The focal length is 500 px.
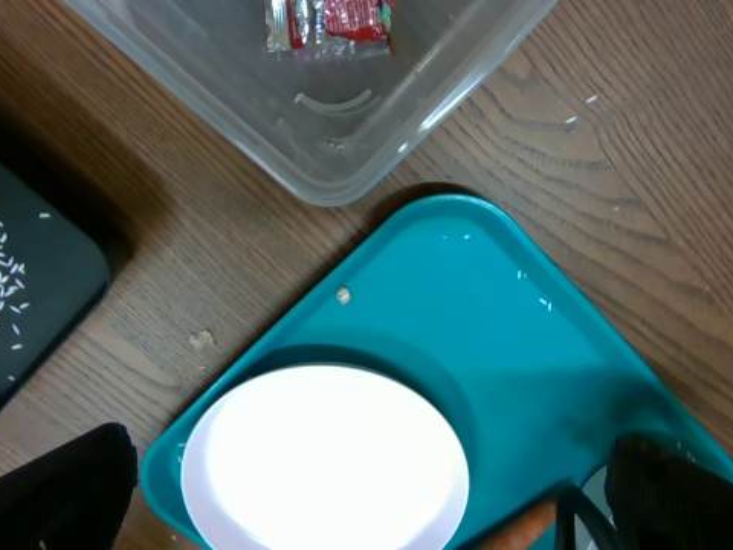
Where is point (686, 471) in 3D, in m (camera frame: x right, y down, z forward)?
(0.049, 0.030, 0.074)

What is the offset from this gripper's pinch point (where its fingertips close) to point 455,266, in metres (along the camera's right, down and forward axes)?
(0.053, -0.039, 0.198)

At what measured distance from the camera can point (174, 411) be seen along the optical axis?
1.076 ft

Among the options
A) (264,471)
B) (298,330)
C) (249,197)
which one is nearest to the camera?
(249,197)

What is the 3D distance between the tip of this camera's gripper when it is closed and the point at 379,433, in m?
0.240

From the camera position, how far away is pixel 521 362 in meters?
0.315

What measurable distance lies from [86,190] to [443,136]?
0.666 ft

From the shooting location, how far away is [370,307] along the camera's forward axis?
0.301m

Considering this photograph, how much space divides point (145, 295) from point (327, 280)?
0.113 m

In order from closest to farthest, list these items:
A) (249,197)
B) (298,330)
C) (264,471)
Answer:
(249,197) < (298,330) < (264,471)

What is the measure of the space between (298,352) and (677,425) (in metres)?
0.259

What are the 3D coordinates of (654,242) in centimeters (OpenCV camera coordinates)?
(17.2, -2.0, 29.3)

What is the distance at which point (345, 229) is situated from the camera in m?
0.289

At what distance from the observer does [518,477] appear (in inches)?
13.52

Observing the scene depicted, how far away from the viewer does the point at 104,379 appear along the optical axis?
1.052 feet

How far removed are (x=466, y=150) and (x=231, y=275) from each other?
15.5cm

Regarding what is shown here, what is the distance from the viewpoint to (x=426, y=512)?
34.3cm

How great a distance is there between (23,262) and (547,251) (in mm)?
308

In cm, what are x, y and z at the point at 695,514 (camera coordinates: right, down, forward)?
(4.7, 3.4, 7.0)

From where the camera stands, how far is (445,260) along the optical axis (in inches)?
11.48

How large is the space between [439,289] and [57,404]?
261 millimetres

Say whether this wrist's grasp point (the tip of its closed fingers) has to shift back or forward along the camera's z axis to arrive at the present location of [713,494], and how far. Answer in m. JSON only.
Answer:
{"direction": "back", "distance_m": 0.027}

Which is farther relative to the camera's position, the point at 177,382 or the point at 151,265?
the point at 177,382

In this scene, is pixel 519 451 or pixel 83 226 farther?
pixel 519 451

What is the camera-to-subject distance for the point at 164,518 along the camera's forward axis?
33.9 centimetres

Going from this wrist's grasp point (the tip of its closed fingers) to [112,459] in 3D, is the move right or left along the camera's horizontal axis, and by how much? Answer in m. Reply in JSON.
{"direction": "left", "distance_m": 0.045}

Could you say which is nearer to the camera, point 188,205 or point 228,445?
point 188,205
